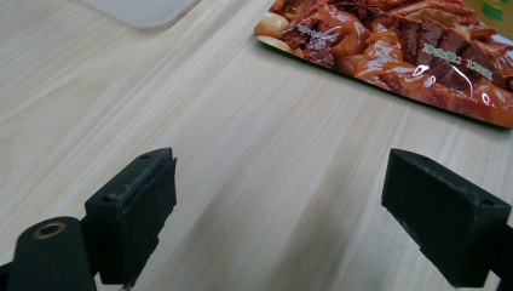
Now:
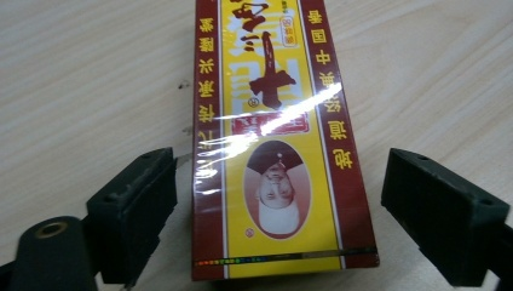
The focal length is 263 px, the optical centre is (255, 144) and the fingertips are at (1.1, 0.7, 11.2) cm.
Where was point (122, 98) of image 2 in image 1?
out of view
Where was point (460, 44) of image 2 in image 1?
[95, 110]
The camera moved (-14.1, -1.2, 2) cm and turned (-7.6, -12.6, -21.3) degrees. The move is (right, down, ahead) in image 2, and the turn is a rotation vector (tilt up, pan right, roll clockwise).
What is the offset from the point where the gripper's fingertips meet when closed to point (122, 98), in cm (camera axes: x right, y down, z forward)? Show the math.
In image 1: out of view, so can't triangulate
Depth by eye ≈ 13.4 cm
Right of the camera = (x - centre x) · depth / focal length = (122 - 255) · 13.4 / 263 = -6.8 cm
Down from the camera = (y - centre y) · depth / focal length = (98 - 144) · 13.4 / 263 = -2.3 cm
Offset = (right, down, depth) - fingertips = (-6.8, -2.3, 13.4) - (1.1, 0.7, 11.2) = (-7.9, -3.0, 2.2) cm
Is that point where the fingertips would close? no
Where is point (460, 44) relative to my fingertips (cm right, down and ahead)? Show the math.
In image 1: (95, 110)
Lens distortion: small
Corrected for the turn = (95, 110) rotated by (7.6, 12.6, 21.3) degrees = (188, 36)
Parallax in x = 188 - 460 = -272 px
Pixels from centre = 188 - 255 = -67 px
Depth = (focal length · move right - pixels from centre · move ahead) / parallax = (263 · (-14.1) - (-67) · 2) / (-272) = (-3708.3 - (-134)) / (-272) = -3574.3 / (-272) = 13.1 cm
Right of the camera = (x - centre x) · depth / focal length = (460 - 255) · 13.1 / 263 = 10.2 cm
Down from the camera = (y - centre y) · depth / focal length = (44 - 144) · 13.1 / 263 = -5.0 cm
Offset = (right, down, depth) - fingertips = (10.2, -5.0, 13.1) - (1.1, 0.7, 11.2) = (9.1, -5.7, 1.9) cm
Is that point where the fingertips would close? no
